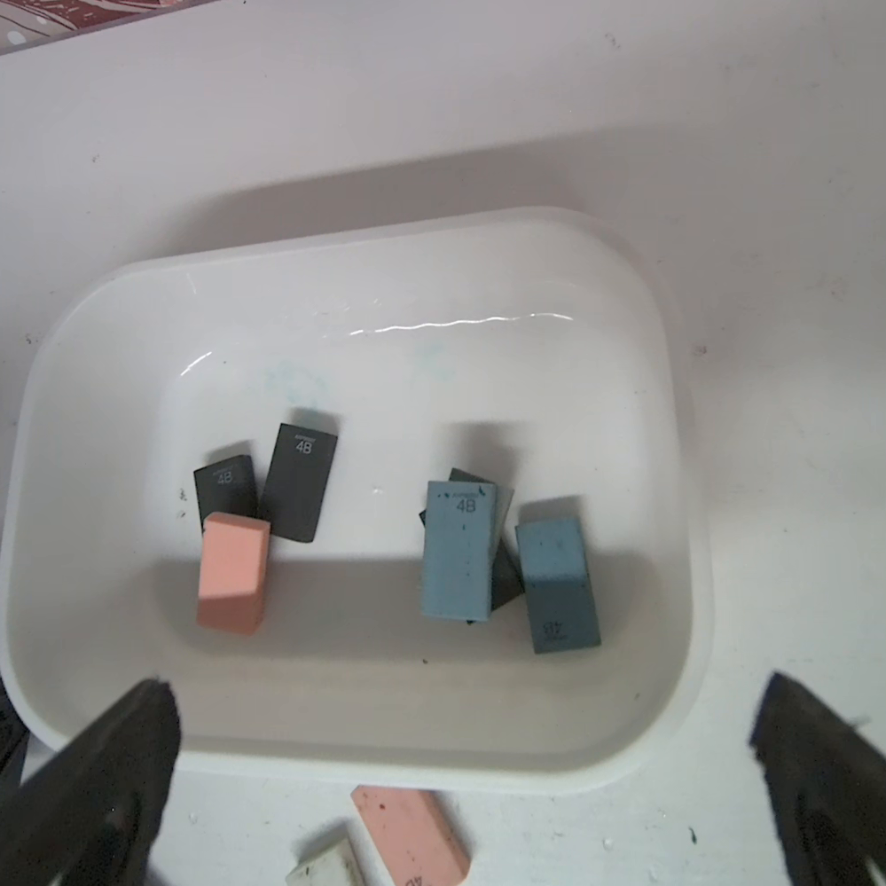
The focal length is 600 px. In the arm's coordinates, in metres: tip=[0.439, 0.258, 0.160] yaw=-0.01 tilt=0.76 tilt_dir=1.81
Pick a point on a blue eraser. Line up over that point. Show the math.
Blue eraser: at (551, 540)
Going straight down, the gripper lands at: (548, 617)
Gap right in the image: about 0.002 m
Gap up in the image: about 0.026 m
Image right, in the arm's axes = (cos(yaw), sin(yaw)) = (cos(-0.01), sin(-0.01)) = (1.000, -0.010)
Image up, in the arm's axes = (-sin(yaw), cos(yaw)) = (0.010, 1.000)
Move = gap right * image right + gap up * image up = 0.002 * (1.000, -0.010) + 0.026 * (0.010, 1.000) = (0.002, 0.026) m
Goal = tip + move = (0.439, 0.258) + (0.002, 0.026) = (0.441, 0.284) m
Length of the move = sqrt(0.002^2 + 0.026^2) = 0.026 m
Lined up before the move (within 0.02 m)? 0.026 >= 0.02, so no
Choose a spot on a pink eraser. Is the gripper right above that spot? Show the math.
Pink eraser: at (415, 839)
Going straight down, the gripper lands at: (548, 617)
Gap right in the image: about -0.051 m
Gap up in the image: about -0.074 m
Image right, in the arm's axes = (cos(yaw), sin(yaw)) = (cos(-0.01), sin(-0.01)) = (1.000, -0.010)
Image up, in the arm's axes = (-sin(yaw), cos(yaw)) = (0.010, 1.000)
Move = gap right * image right + gap up * image up = -0.051 * (1.000, -0.010) + (-0.074) * (0.010, 1.000) = (-0.052, -0.073) m
Goal = tip + move = (0.439, 0.258) + (-0.052, -0.073) = (0.387, 0.185) m
Length of the move = sqrt((-0.052)^2 + (-0.073)^2) = 0.090 m
Lined up (within 0.02 m)? 0.090 >= 0.02, so no
